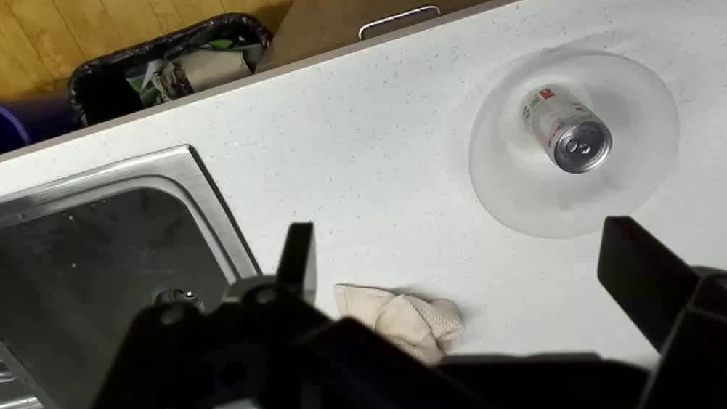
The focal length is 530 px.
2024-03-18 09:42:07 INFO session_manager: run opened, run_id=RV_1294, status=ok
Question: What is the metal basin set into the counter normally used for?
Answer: Washing dishes or hands

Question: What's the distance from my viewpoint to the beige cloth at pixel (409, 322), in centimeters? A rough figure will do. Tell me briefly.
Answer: Roughly 67 cm.

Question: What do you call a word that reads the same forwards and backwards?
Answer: A palindrome

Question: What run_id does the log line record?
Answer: RV_1294

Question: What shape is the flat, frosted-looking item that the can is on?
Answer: Round

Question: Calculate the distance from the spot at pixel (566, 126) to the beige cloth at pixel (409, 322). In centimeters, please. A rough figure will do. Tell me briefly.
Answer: roughly 32 cm

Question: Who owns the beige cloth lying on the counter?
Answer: Can't tell from the photo

